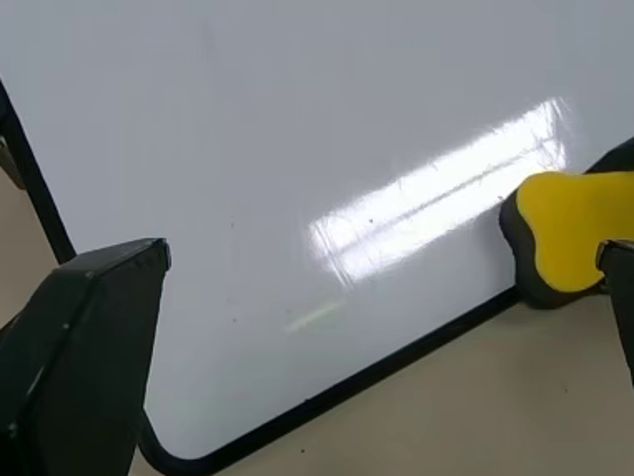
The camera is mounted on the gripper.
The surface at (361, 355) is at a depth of 0.190 meters.
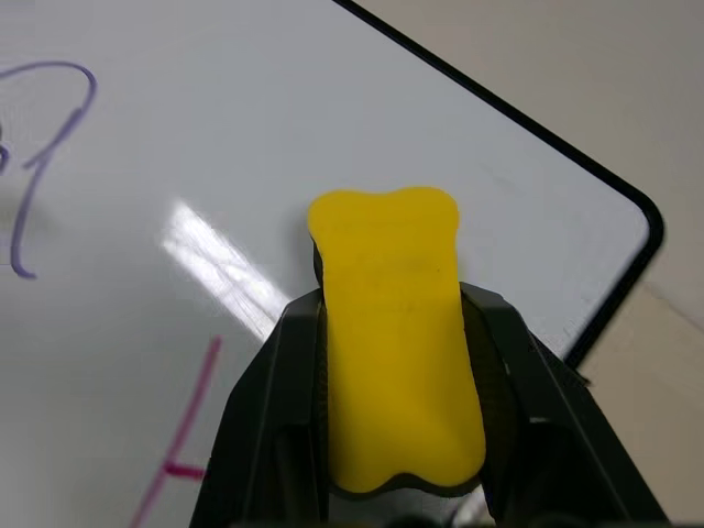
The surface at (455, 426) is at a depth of 0.077 meters.
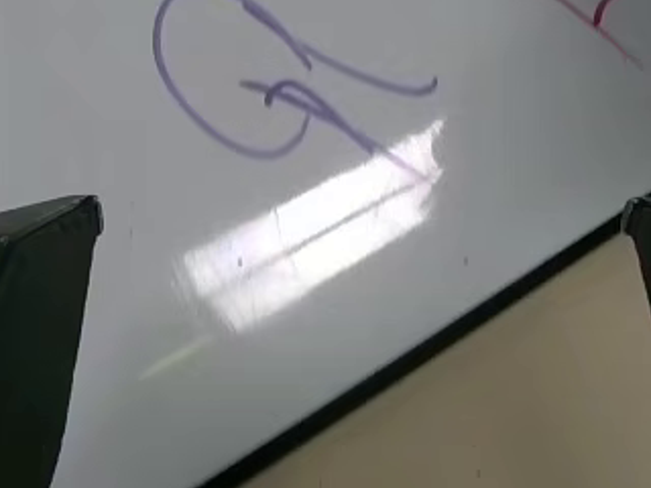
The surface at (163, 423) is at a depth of 0.177 meters.
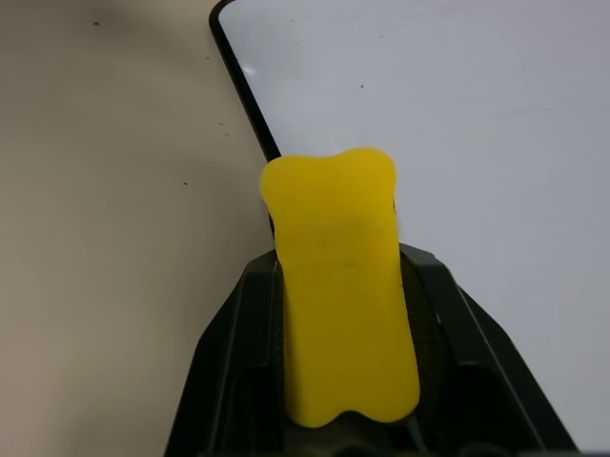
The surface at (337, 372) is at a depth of 0.075 meters.
